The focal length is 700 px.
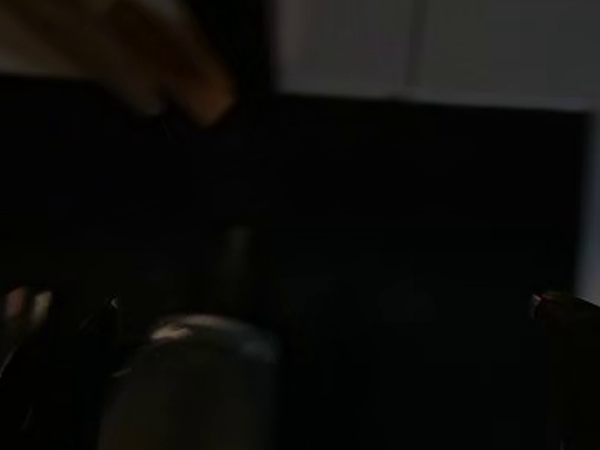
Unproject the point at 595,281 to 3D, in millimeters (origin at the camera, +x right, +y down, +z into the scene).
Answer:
(257, 49, 612)

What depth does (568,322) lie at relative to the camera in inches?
3.99

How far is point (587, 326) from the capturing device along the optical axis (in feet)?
0.317

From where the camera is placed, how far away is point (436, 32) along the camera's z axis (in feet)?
2.070

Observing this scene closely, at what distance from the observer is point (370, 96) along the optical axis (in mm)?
626

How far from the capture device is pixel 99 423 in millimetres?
99

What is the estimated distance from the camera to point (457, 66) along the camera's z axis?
62.8cm

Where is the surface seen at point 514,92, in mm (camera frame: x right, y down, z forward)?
(191, -118, 625)

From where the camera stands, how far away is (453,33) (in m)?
0.631

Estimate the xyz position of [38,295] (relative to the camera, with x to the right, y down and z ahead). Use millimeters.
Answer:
(-232, 62, 608)

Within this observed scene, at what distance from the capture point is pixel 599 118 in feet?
2.038

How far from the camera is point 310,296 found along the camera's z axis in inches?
24.06
